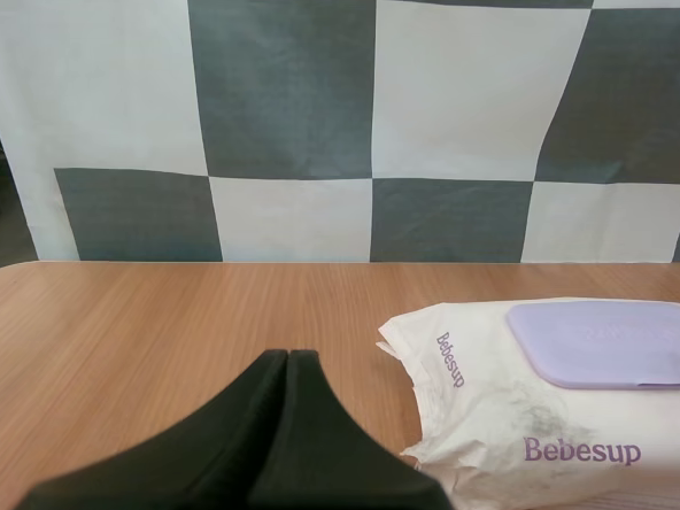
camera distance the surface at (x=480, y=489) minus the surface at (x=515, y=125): -18.7 centimeters.
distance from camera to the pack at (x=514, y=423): 20.2 centimeters.
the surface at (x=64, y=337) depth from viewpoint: 35.5 centimeters.
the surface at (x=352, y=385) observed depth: 31.0 centimeters.
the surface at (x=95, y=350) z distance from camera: 34.1 centimeters.
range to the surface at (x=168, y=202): 43.6 centimeters.
